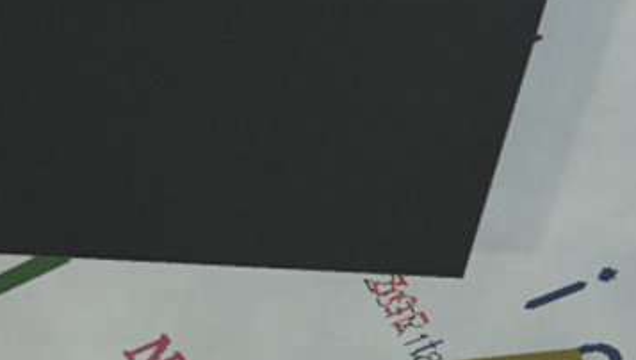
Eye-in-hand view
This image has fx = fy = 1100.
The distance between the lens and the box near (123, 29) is 236 mm.
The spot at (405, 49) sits 247 mm from the camera.
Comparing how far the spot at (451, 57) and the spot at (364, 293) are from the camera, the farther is the spot at (364, 293).
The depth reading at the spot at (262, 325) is 334 mm.
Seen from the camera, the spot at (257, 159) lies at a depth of 259 mm.
